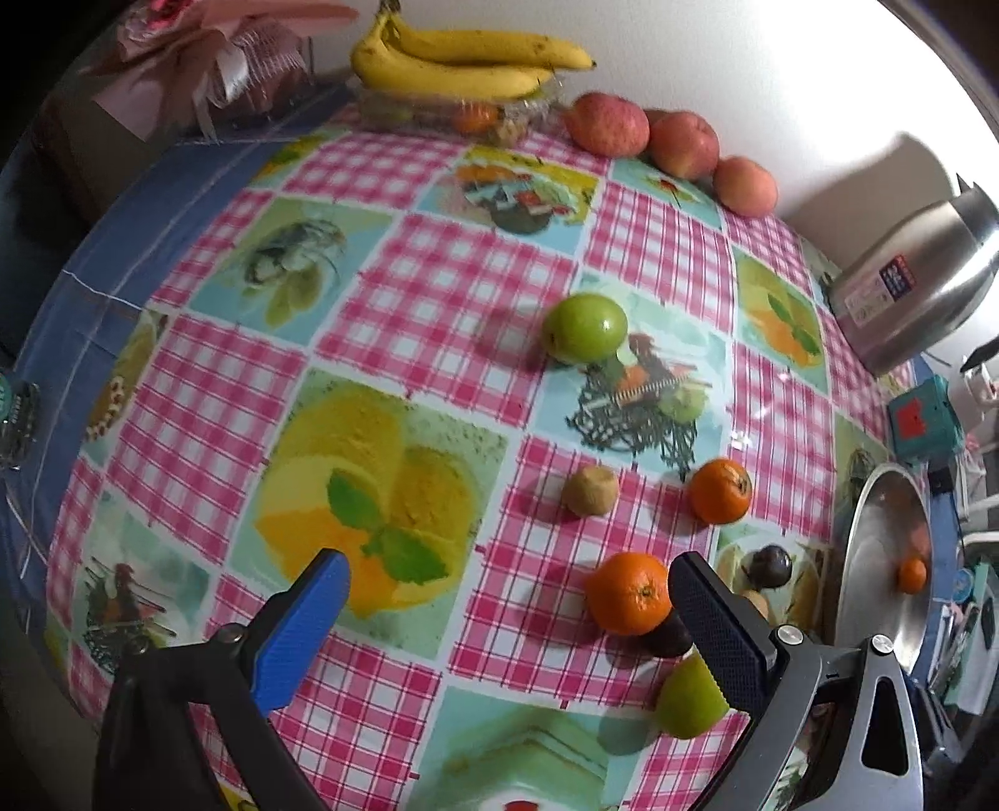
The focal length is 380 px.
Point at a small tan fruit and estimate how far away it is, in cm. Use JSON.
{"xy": [591, 488], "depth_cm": 16.9}
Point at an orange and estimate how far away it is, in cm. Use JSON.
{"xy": [625, 589], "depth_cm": 14.7}
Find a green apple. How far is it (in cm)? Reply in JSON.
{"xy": [584, 327], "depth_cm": 18.0}
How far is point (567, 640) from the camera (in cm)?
16.6
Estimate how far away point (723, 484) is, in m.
0.171
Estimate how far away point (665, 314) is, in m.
0.232
